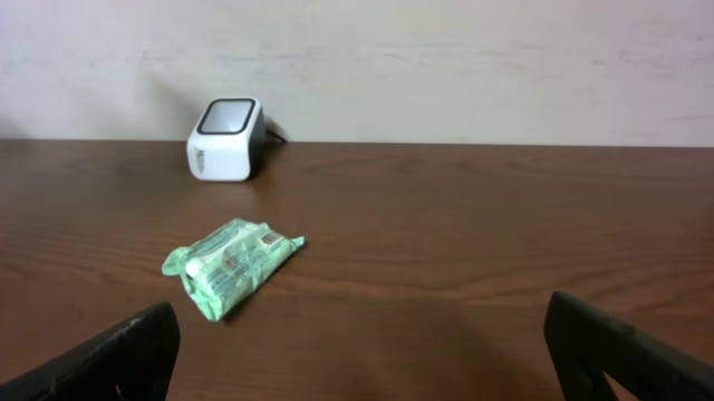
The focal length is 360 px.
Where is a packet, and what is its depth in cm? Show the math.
Location: (224, 266)
Opposite edges: (188, 295), (262, 224)
Size in pixels = sqrt((262 - 188)**2 + (295 - 224)**2) = 103 px
True size ~ 9.6 cm
Distance from the camera = focal length * true size / size in pixels = 360 * 9.6 / 103 = 33.6 cm
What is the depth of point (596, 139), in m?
0.576
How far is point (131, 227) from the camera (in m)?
0.420
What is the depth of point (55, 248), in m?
0.389
